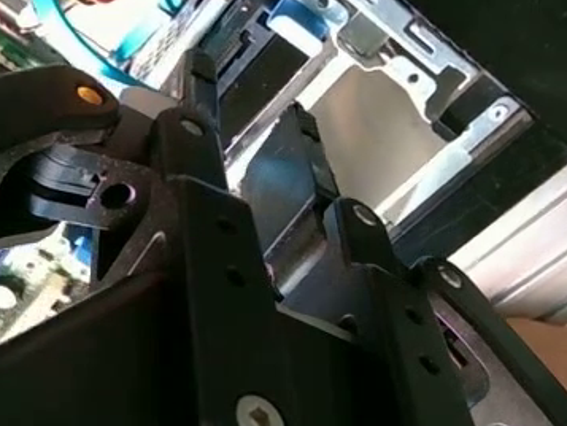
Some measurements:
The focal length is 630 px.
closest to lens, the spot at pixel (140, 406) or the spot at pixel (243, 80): The spot at pixel (140, 406)
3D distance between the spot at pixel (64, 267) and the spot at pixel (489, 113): 11.8 inches
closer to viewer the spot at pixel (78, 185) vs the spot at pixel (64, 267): The spot at pixel (78, 185)
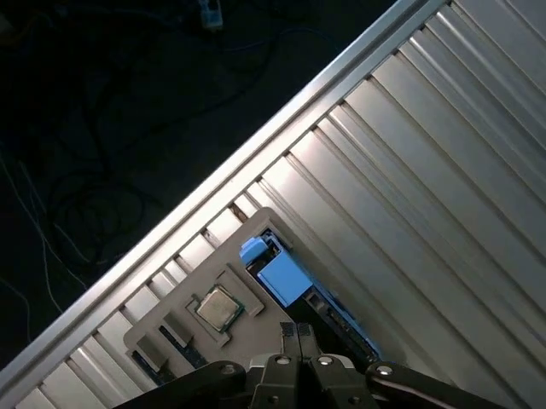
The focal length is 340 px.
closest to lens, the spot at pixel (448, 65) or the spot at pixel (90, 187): The spot at pixel (448, 65)
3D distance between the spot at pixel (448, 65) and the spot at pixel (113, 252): 46.2 inches
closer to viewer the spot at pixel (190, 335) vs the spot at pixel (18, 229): The spot at pixel (190, 335)
